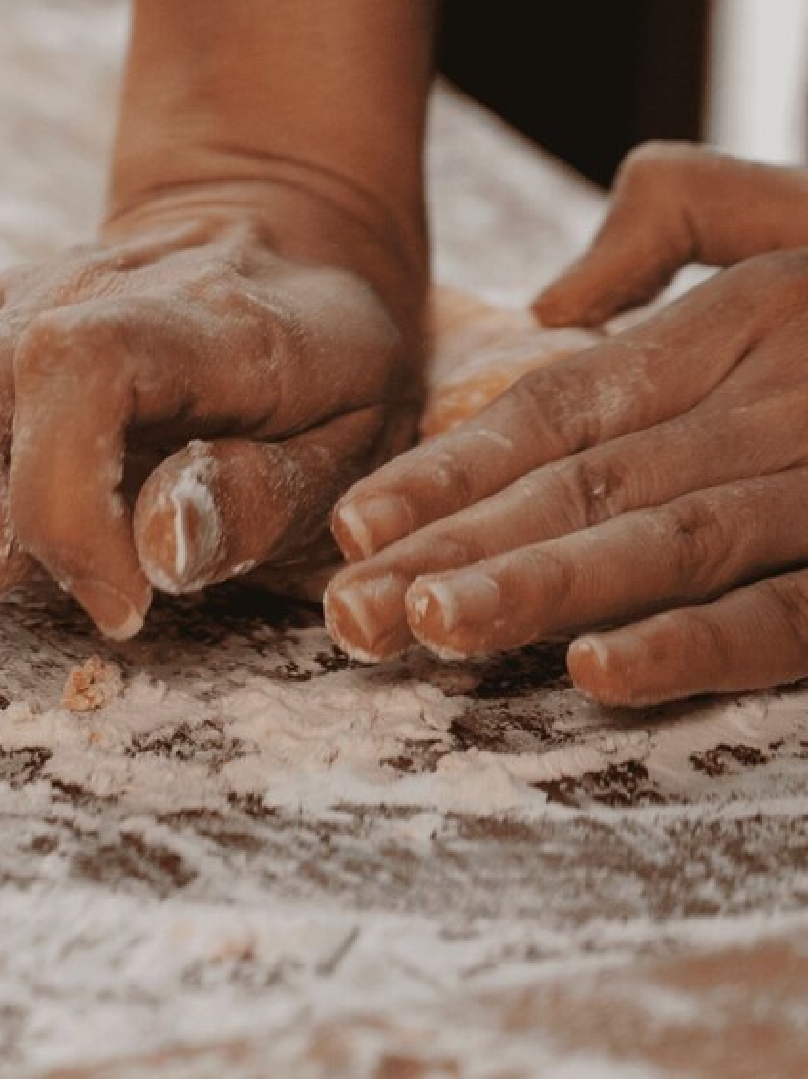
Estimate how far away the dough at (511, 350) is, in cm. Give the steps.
Edge pixels: (432, 335), (604, 335)
True span: about 3.3 cm
Span in pixels = 604 - 432 = 172 px
Focal length: about 4890 px
Depth = focal length * true span / span in pixels = 4890 * 3.3 / 172 = 93.8 cm
